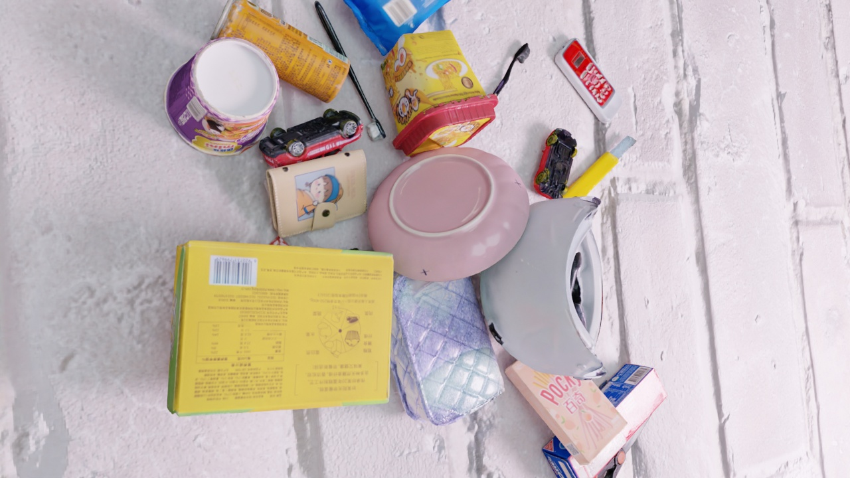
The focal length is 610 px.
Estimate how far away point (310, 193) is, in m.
0.679
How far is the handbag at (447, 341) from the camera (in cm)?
74.1
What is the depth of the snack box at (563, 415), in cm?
81.7
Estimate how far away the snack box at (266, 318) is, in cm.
60.6
